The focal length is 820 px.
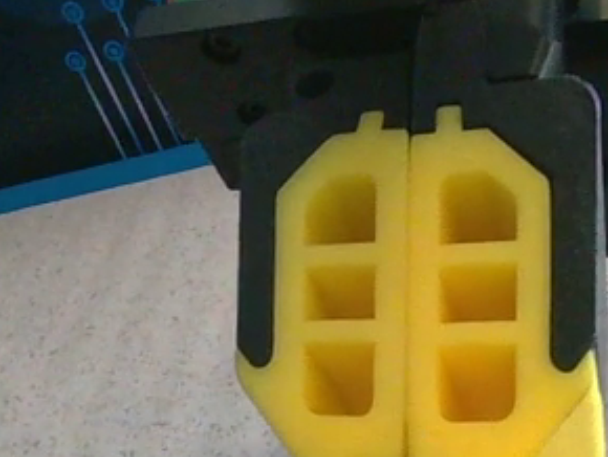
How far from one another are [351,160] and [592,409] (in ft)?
0.158

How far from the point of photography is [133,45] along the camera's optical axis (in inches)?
5.55

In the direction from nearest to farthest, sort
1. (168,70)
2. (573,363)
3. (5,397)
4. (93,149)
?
(573,363) → (168,70) → (5,397) → (93,149)

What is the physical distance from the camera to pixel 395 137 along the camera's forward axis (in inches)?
4.63

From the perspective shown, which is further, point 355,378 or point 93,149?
point 93,149

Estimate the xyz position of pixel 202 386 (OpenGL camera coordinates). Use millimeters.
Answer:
(-58, -92, -471)

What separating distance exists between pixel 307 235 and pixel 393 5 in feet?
0.122

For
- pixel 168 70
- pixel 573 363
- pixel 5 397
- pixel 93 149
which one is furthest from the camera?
pixel 93 149

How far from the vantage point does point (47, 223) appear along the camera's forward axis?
2.325 ft

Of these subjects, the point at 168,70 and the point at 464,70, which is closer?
the point at 464,70

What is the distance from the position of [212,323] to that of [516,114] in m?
0.420

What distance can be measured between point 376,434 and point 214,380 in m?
0.375

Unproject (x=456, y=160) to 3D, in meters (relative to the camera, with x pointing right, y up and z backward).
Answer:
(0.021, 0.009, -0.113)

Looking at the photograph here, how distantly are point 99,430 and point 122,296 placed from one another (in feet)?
0.423

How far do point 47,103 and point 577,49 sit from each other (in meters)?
0.685

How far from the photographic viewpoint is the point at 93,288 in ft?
1.962

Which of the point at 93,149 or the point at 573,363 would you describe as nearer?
the point at 573,363

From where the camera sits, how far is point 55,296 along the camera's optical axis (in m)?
0.607

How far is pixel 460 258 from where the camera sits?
0.108m

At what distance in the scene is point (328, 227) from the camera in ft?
0.400

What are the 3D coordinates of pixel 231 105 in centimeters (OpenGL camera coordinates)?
(-1.2, 2.1, -14.7)

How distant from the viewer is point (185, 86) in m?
0.146

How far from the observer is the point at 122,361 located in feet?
1.691
